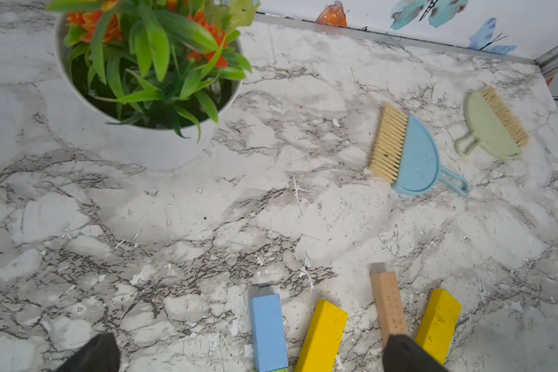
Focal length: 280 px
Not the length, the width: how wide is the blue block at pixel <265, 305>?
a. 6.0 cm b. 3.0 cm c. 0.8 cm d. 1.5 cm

b.

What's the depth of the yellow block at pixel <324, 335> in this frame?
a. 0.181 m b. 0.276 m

b.

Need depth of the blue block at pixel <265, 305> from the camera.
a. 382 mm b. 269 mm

b.

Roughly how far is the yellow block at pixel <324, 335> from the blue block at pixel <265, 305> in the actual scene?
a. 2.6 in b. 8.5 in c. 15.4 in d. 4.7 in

a.

